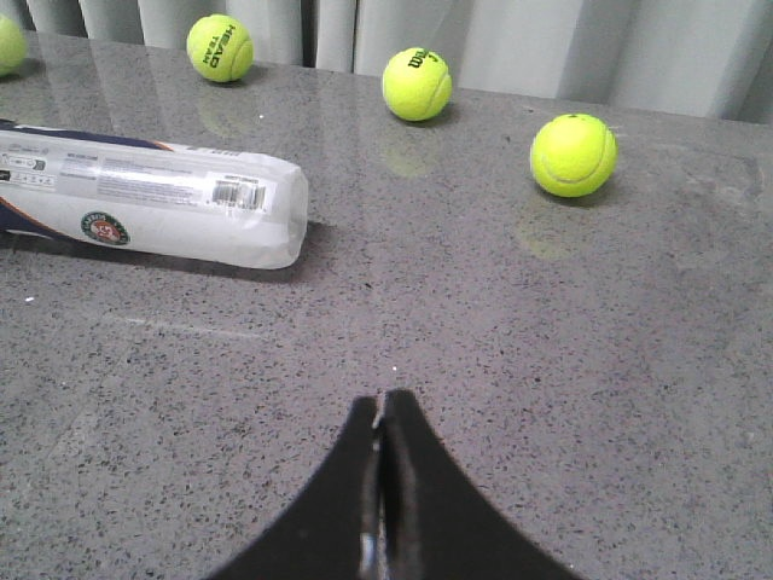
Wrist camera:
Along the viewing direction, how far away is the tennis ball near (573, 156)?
Roughly 46.6 cm from the viewpoint.
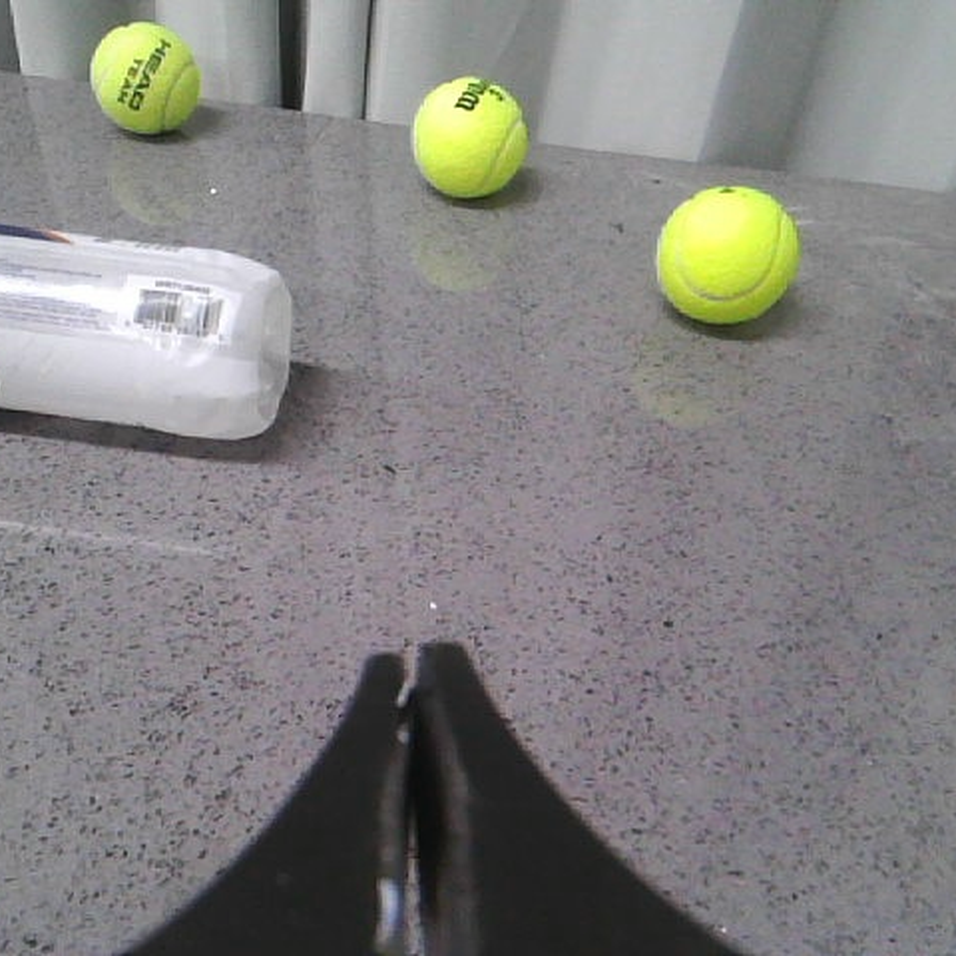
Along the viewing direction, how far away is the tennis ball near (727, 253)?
Roughly 46.7 cm from the viewpoint.
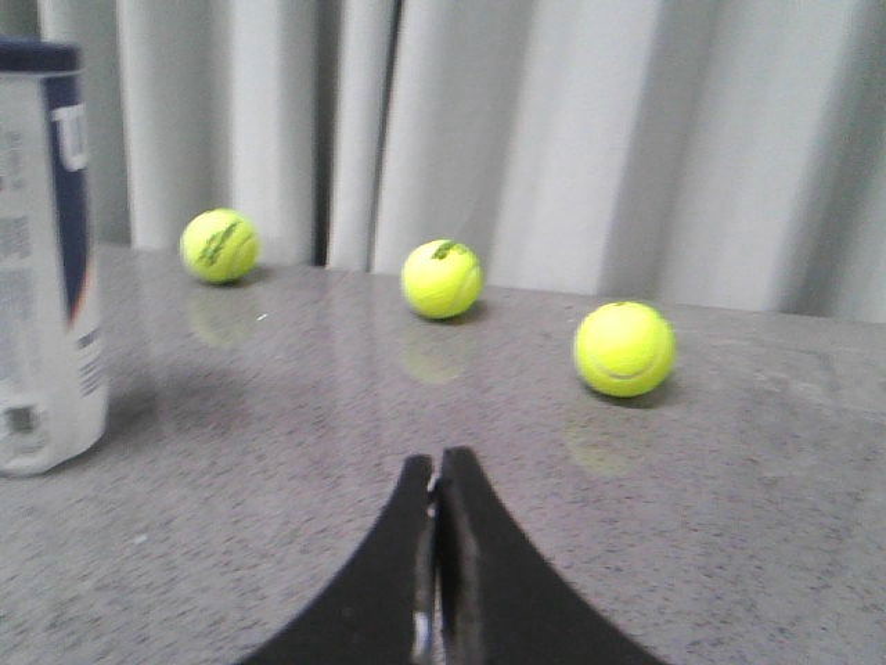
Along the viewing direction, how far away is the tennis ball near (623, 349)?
Roughly 45.8 cm from the viewpoint.
